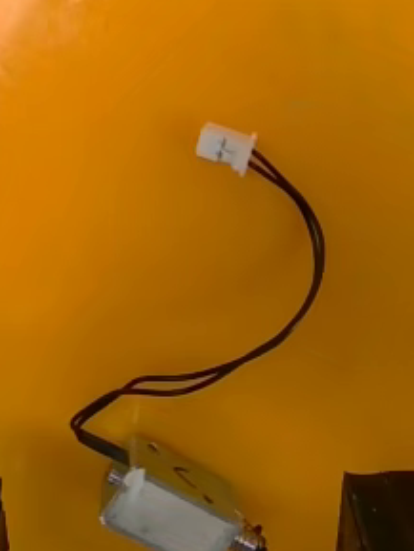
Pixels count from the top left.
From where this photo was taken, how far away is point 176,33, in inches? 4.4 in
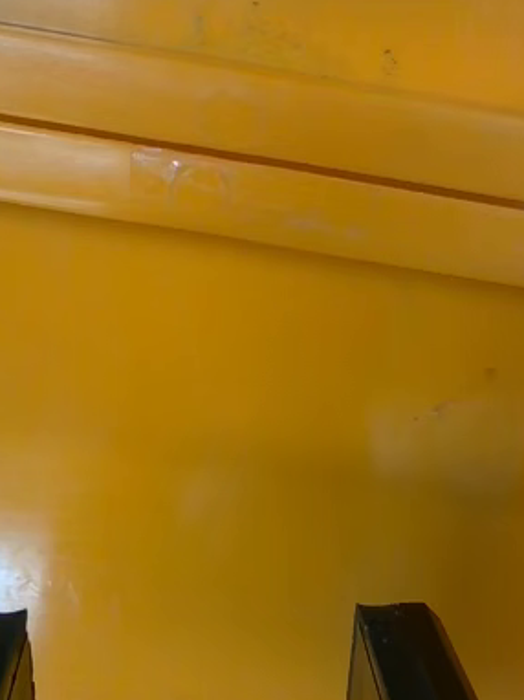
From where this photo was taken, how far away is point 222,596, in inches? 9.6 in
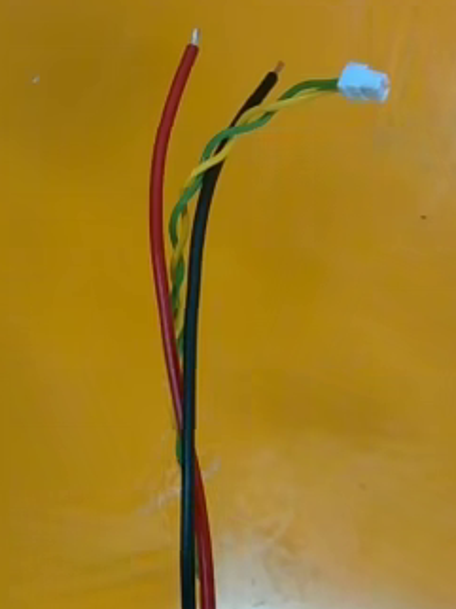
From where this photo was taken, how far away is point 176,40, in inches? 5.7 in
